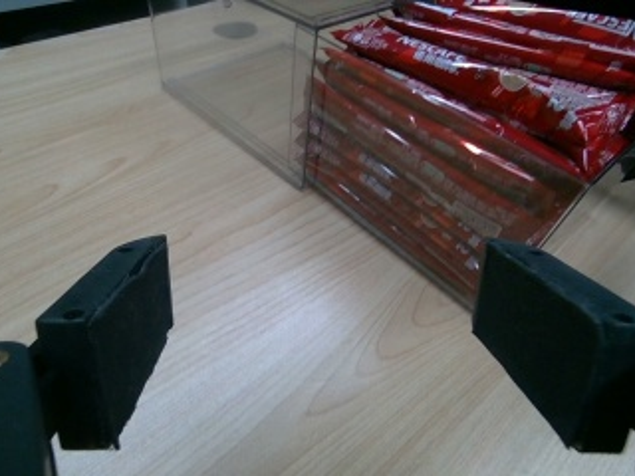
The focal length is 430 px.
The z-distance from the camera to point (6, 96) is 34.4 cm.
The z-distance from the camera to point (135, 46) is 43.2 cm.
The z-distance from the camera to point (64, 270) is 22.8 cm.
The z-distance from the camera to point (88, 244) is 24.3 cm.
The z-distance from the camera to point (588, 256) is 28.6 cm.
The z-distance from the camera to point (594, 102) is 21.6 cm.
